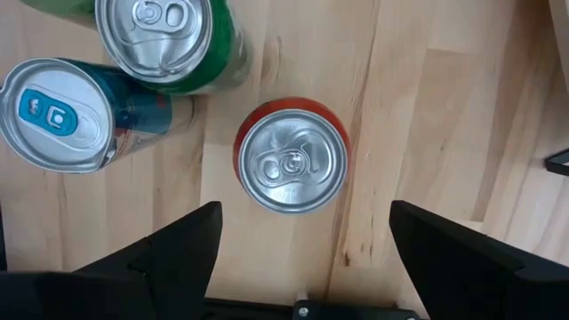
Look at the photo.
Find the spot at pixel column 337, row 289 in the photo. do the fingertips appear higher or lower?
Higher.
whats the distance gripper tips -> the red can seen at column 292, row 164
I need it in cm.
Around 4 cm.
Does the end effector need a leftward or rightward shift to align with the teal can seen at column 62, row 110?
Left.
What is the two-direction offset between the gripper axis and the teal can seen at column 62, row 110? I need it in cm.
11 cm to the left and 3 cm up.
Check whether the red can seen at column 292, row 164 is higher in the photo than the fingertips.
Yes.
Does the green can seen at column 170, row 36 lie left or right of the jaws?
Left.
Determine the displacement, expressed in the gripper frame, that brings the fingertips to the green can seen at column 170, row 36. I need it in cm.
6 cm to the left, 6 cm up and 4 cm forward.
